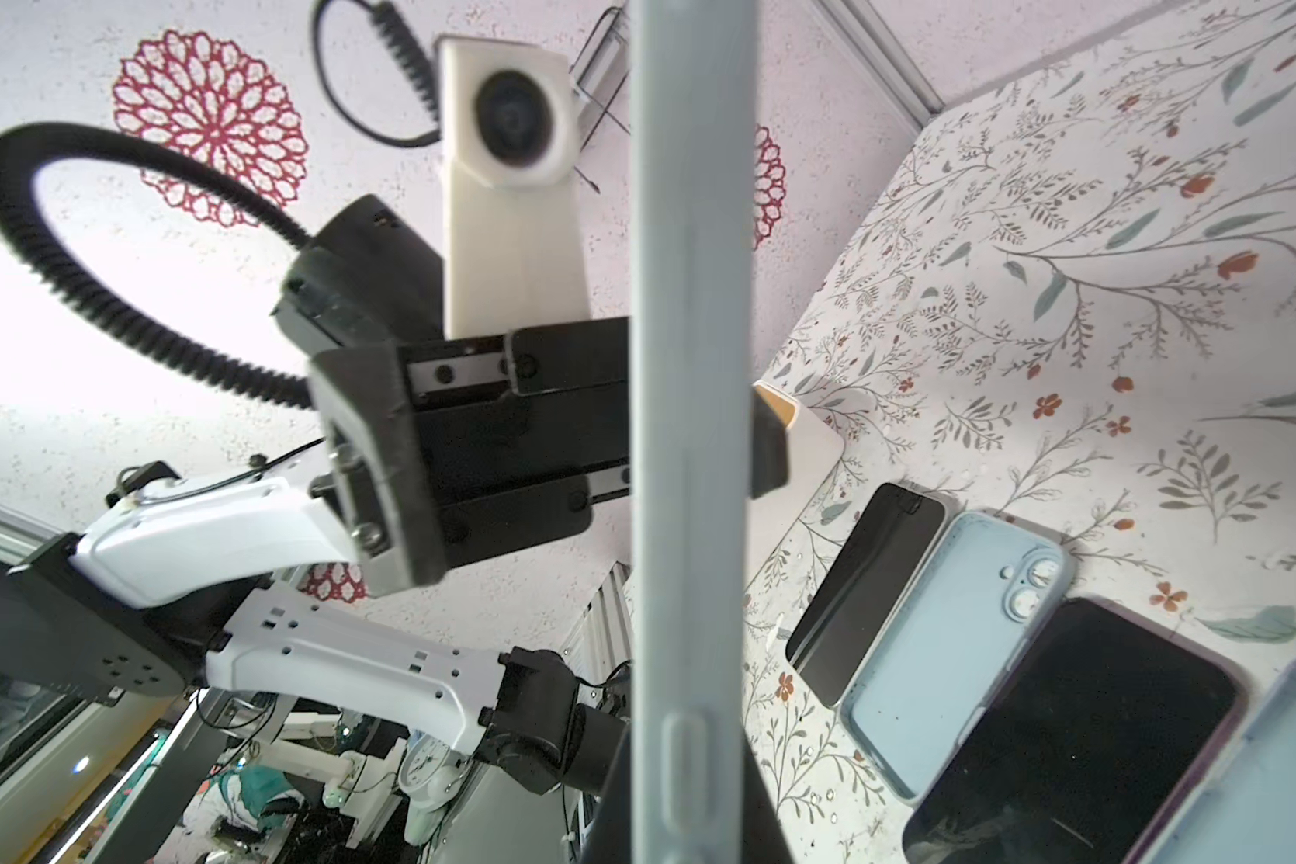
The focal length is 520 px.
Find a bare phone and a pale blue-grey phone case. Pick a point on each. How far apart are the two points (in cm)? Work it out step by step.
Bare phone: pixel (1082, 754), depth ≈ 22.3 cm
Pale blue-grey phone case: pixel (995, 574), depth ≈ 29.7 cm
Difference across the image ≈ 5.7 cm
Depth difference = 29.7 - 22.3 = 7.4 cm
Straight-line distance = √(difference across the image² + depth difference²) = √(5.7² + 7.4²) = 9.3 cm
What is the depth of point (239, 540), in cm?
28.9
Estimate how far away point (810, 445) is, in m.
0.46
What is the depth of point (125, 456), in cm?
60.5
